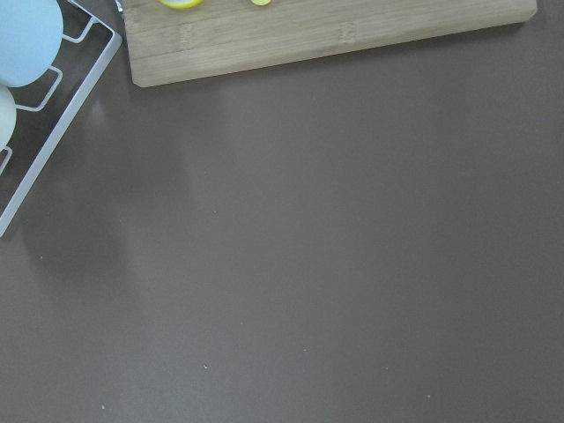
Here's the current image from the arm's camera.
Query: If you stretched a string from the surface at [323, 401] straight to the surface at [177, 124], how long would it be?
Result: roughly 27.4 cm
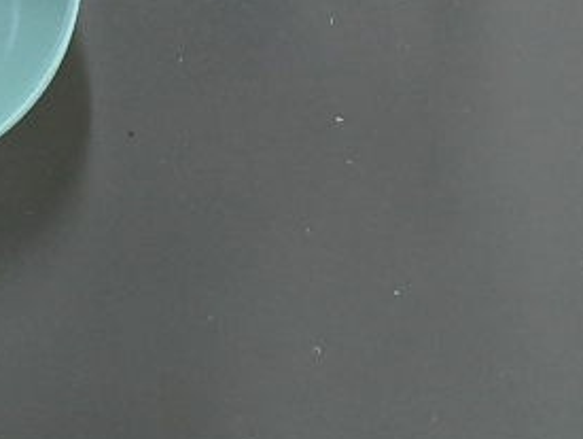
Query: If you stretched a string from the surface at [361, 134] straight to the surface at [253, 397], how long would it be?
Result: roughly 9.9 cm
